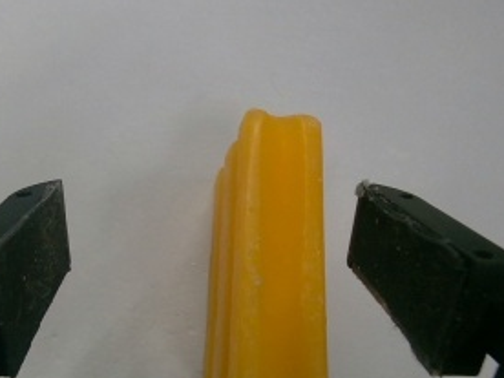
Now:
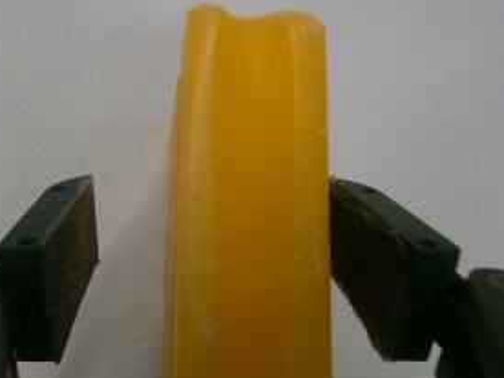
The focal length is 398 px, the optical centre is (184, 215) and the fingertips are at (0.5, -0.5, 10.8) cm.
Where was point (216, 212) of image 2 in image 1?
[259, 221]
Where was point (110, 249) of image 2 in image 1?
[168, 261]
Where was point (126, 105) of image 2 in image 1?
[185, 162]
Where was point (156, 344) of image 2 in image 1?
[200, 331]
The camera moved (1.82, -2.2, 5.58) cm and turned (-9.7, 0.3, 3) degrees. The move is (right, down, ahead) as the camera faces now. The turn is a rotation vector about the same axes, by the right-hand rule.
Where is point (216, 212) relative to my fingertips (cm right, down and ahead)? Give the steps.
Match in image 1: (259, 221)
Lens distortion: small
Corrected for the turn = (259, 221) rotated by (9.7, -0.3, -3) degrees = (256, 149)
Shift in y = 149 - 212 = -63 px
Pixels from centre = 149 - 215 = -66 px
Depth = (focal length * move down - pixels from centre * move ahead) / shift = (398 * (-2.2) - (-66) * 5.58) / (-63) = (-875.6 - (-368.28)) / (-63) = -507.32 / (-63) = 8.1 cm
Right of the camera = (x - centre x) * depth / focal length = (216 - 184) * 8.1 / 398 = 0.7 cm
Down from the camera = (y - centre y) * depth / focal length = (212 - 215) * 8.1 / 398 = -0.1 cm
From the fingertips = (right, down, depth) - fingertips = (0.7, -0.1, 8.1) - (0.5, -0.5, 10.8) = (0.2, 0.4, -2.7) cm
Would closing now pinch that exact spot? maybe
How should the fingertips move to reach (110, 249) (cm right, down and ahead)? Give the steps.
Match in image 1: (168, 261)
Lens distortion: small
Corrected for the turn = (168, 261) rotated by (9.7, -0.3, -3) degrees = (167, 194)
Shift in x = 167 - 110 = 57 px
Pixels from centre = 167 - 184 = -17 px
Depth = (focal length * move right - pixels from centre * move ahead) / shift = (398 * 1.82 - (-17) * 5.58) / 57 = (724.36 - (-94.86)) / 57 = 819.22 / 57 = 14.4 cm
Right of the camera = (x - centre x) * depth / focal length = (110 - 184) * 14.4 / 398 = -2.7 cm
Down from the camera = (y - centre y) * depth / focal length = (249 - 215) * 14.4 / 398 = 1.2 cm
From the fingertips = (right, down, depth) - fingertips = (-2.7, 1.2, 14.4) - (0.5, -0.5, 10.8) = (-3.2, 1.7, 3.6) cm
Would closing now pinch that exact spot? no
